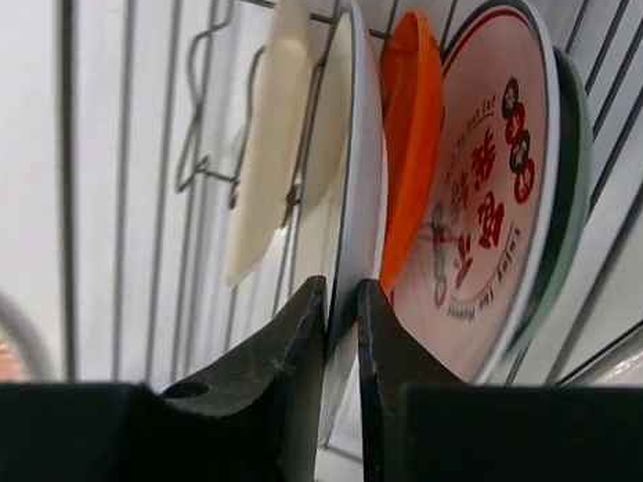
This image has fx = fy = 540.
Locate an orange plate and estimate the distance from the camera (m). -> (409, 131), 0.202 m
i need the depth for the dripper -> This photo doesn't show any dripper.
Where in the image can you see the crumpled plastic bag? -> I don't see any crumpled plastic bag in this image.
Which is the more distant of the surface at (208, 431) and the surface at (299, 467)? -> The surface at (299, 467), I'd say.
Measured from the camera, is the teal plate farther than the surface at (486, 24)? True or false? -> False.
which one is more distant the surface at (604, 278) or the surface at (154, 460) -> The more distant is the surface at (604, 278).
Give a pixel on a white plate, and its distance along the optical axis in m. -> (358, 131), 0.142 m
